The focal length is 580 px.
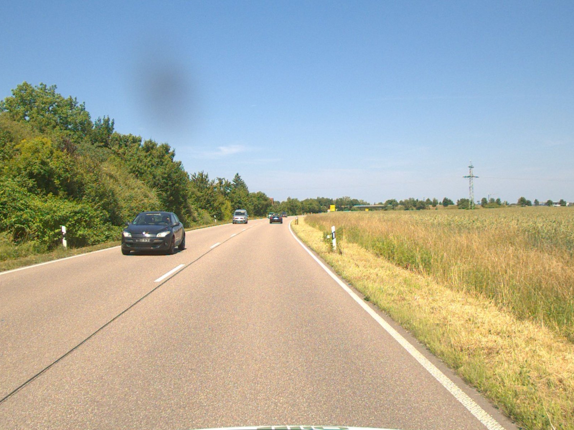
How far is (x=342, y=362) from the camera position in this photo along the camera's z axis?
231 inches

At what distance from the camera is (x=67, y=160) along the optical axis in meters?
29.7

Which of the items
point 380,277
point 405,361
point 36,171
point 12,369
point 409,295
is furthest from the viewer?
point 36,171

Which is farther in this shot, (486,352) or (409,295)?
(409,295)

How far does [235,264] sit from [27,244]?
9880 millimetres

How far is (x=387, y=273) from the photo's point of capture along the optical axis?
14.3 metres

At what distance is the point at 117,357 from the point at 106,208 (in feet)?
99.2

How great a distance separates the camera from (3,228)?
23190 millimetres

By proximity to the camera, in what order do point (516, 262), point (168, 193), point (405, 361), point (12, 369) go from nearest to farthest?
point (12, 369) → point (405, 361) → point (516, 262) → point (168, 193)

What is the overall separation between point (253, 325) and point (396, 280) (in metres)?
5.64

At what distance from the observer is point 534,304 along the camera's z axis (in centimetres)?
882

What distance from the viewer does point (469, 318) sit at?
8.36m

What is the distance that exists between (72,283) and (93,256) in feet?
23.7

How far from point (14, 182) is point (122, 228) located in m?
11.0

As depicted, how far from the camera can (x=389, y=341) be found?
691 centimetres

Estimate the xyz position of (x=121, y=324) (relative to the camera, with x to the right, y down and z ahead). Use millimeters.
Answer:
(-2230, 1404, 7733)

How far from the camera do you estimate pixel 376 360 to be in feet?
20.1

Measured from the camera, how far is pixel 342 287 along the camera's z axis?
1176 cm

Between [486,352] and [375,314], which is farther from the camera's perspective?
[375,314]

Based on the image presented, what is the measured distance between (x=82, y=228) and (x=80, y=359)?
1933 centimetres

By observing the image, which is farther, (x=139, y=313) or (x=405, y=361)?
(x=139, y=313)

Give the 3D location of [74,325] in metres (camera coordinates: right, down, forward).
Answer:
(-2.83, 1.41, 7.67)

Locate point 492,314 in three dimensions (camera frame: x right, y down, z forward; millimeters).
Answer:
(3100, 1437, 8850)
